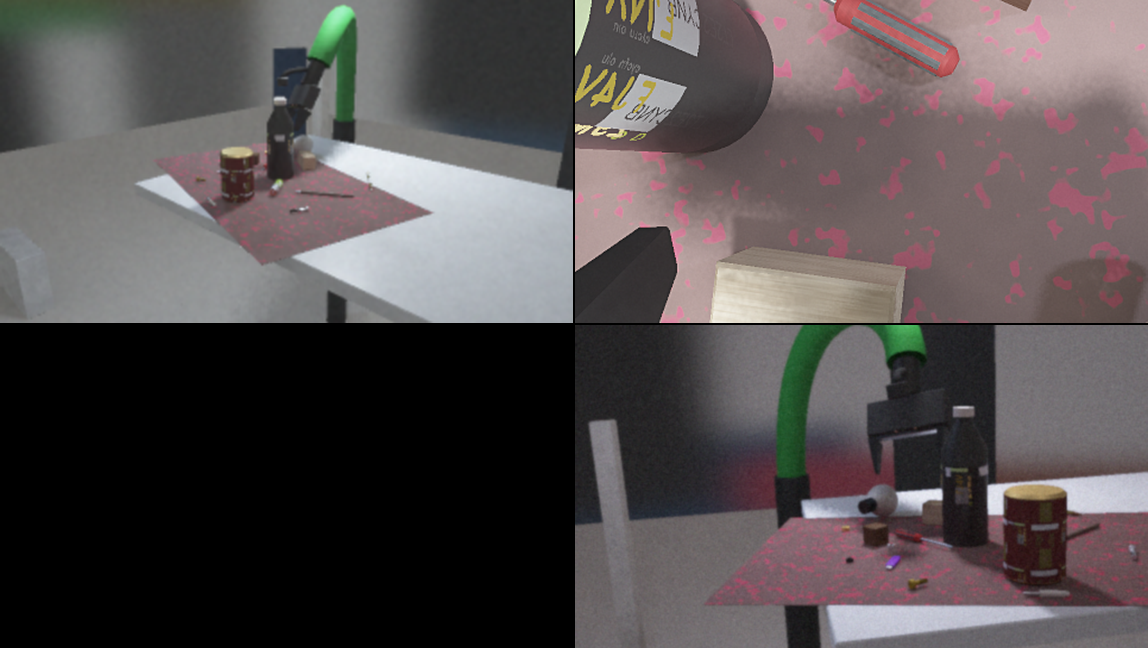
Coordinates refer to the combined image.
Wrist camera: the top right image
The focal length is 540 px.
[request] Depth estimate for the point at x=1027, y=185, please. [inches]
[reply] ~8.1 inches
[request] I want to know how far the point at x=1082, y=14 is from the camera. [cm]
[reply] ~20.4 centimetres
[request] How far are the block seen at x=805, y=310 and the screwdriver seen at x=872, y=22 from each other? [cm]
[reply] ~10.9 centimetres
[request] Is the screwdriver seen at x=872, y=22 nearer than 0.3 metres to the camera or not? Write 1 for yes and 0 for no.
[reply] 1
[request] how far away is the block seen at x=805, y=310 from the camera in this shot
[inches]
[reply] ~7.2 inches
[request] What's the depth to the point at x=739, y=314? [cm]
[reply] ~18.7 centimetres
